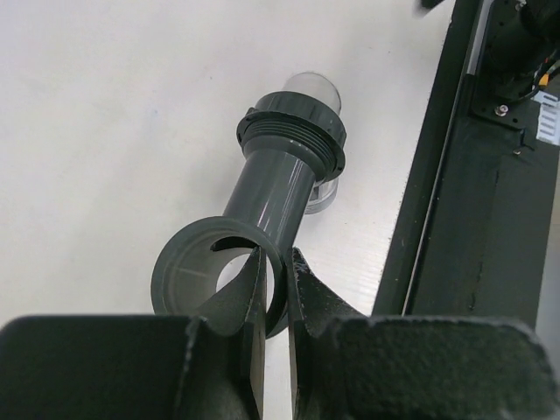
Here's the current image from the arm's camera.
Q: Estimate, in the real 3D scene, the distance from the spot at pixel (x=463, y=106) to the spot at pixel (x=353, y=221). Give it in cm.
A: 20.8 cm
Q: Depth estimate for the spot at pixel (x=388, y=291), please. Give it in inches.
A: 14.1 in
